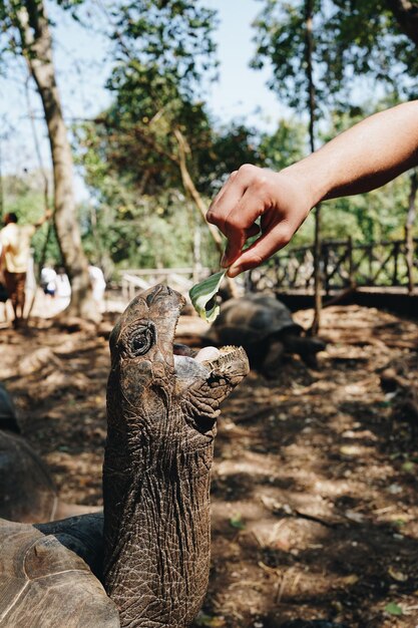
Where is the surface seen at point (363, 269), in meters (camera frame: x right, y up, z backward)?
(6.73, 1.95, -23.83)

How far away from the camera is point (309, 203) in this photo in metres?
0.97

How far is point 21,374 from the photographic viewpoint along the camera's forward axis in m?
6.04

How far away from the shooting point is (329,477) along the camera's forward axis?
3984 mm

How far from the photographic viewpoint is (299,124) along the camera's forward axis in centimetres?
3203

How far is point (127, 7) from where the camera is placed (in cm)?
845

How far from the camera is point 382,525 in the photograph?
3.24 m

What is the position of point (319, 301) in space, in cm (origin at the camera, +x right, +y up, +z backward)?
(150, 17, -741)

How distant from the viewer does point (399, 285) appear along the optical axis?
10.5 m

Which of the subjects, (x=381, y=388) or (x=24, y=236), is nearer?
(x=381, y=388)

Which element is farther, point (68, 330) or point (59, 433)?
point (68, 330)

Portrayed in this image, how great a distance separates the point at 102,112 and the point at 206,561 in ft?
46.1

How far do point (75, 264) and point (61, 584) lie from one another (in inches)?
340

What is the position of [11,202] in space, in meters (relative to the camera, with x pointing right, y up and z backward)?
(-13.43, 7.60, -37.16)

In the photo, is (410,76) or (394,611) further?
(410,76)

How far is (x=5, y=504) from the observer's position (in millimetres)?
2363

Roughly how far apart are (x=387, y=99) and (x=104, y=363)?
66.6 feet

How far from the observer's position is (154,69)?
8.91 meters

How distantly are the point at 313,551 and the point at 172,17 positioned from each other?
7923 mm

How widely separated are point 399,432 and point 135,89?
26.1ft

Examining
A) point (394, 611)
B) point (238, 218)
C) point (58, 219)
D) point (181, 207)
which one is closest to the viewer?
point (238, 218)

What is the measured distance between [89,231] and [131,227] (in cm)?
550

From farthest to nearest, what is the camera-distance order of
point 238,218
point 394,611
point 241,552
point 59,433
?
point 59,433
point 241,552
point 394,611
point 238,218
